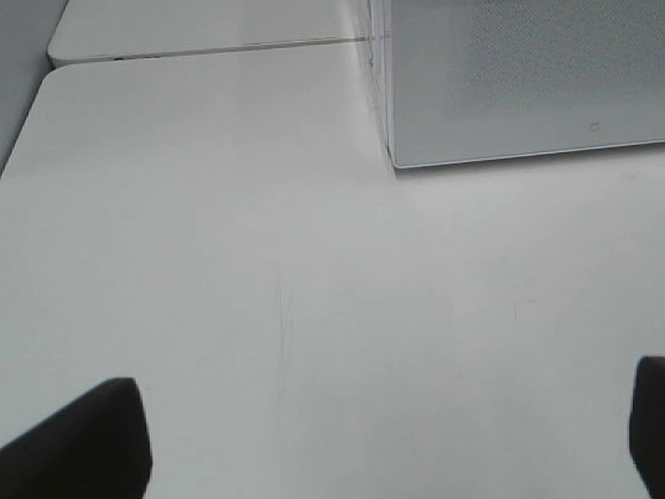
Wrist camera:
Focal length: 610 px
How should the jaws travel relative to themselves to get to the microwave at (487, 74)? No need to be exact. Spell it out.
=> right eight centimetres / up four centimetres / forward thirty-nine centimetres
